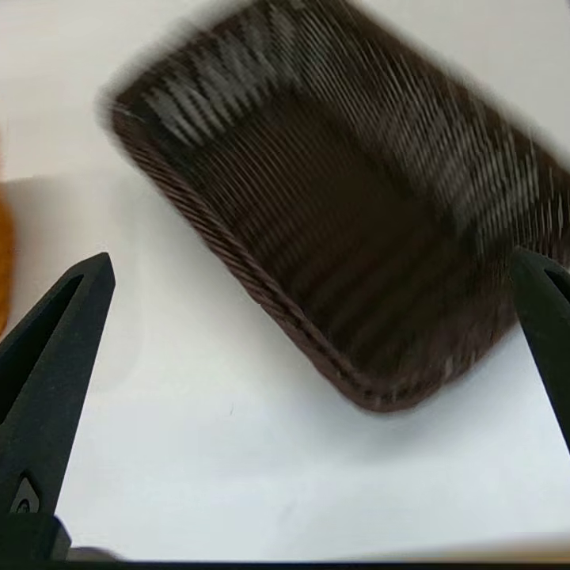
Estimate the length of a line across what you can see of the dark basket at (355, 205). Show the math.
Physical span ≈ 20.0 cm
Edges: (236, 279), (459, 78)
Span in the image = √((459 - 236)² + (279 - 78)²) = 300 px
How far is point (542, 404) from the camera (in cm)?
34.9
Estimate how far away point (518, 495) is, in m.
0.332
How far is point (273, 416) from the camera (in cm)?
37.0
